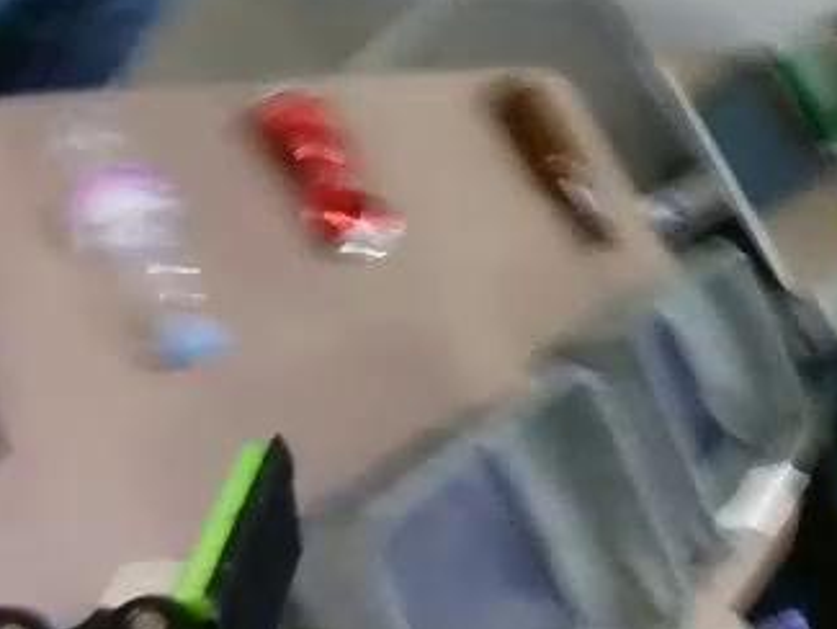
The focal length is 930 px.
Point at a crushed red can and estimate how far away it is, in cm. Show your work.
Pixel: (297, 127)
Edges: (272, 93), (376, 256)
Apparent size = √((376 − 272)² + (256 − 93)²) = 193 px
Actual size ≈ 14.6 cm
Depth = focal length × actual size ÷ apparent size = 930 × 14.6 ÷ 193 = 70.4 cm
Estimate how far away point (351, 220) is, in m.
0.683
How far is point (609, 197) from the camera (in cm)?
106.8
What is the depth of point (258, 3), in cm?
230.4
